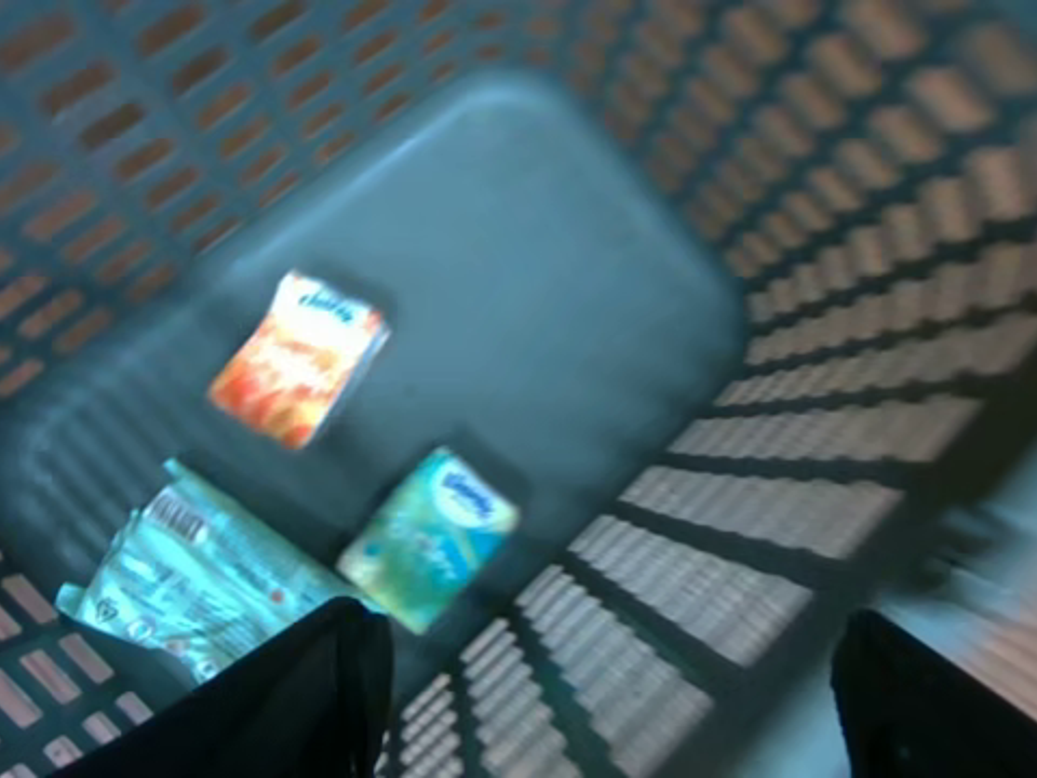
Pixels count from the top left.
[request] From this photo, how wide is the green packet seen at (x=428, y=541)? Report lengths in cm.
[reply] 7.3 centimetres.
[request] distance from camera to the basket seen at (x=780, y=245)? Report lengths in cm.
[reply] 35.2 centimetres.
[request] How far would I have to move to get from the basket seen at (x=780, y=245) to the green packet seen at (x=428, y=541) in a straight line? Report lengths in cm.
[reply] 22.6 centimetres.
